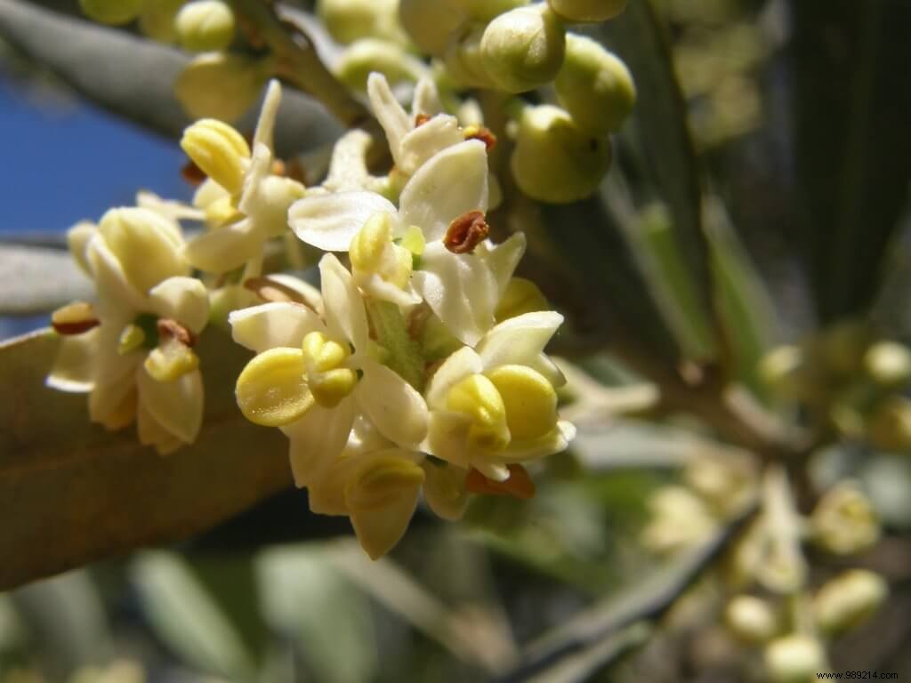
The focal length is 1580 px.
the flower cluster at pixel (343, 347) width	1.3 cm
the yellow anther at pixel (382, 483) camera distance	4.0 cm
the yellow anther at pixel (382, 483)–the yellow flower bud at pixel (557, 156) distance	1.1 cm
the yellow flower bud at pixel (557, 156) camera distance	4.5 cm
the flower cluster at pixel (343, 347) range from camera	4.0 cm
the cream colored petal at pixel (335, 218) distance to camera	4.1 cm
